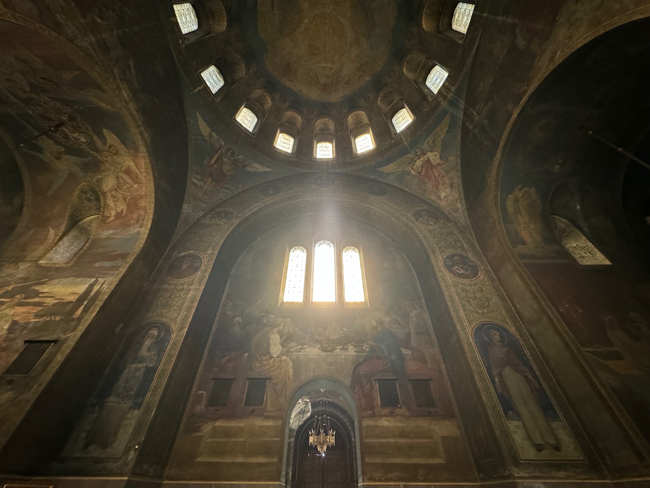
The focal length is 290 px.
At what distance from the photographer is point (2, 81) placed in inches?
238

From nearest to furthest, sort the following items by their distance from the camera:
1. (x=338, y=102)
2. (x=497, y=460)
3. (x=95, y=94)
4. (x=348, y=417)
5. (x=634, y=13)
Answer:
(x=634, y=13) → (x=497, y=460) → (x=95, y=94) → (x=348, y=417) → (x=338, y=102)

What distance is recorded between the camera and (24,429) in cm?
471

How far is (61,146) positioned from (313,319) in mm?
8271

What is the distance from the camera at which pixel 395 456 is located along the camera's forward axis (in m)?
6.29

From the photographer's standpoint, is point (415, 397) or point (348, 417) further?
point (348, 417)

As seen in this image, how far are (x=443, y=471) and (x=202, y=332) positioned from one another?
6636 mm

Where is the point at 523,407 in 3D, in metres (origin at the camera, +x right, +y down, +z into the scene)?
(4.01, 3.30, 5.75)

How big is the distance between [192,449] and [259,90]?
12.7 metres

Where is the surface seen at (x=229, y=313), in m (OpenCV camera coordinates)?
(-3.00, 2.17, 8.92)

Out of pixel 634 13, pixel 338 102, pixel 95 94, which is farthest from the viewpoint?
pixel 338 102

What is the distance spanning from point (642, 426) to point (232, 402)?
8.15 meters

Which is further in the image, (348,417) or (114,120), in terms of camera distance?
(348,417)

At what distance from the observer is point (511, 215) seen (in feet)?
26.3

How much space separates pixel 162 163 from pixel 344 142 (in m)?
7.61

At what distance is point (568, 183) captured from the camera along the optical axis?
27.0 feet

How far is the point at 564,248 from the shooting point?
7805mm

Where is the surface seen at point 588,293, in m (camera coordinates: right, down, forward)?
(6.33, 1.20, 6.86)

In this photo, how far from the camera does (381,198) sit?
1112cm

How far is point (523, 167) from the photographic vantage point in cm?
788

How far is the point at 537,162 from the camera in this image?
784 centimetres

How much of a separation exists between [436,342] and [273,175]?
27.5ft
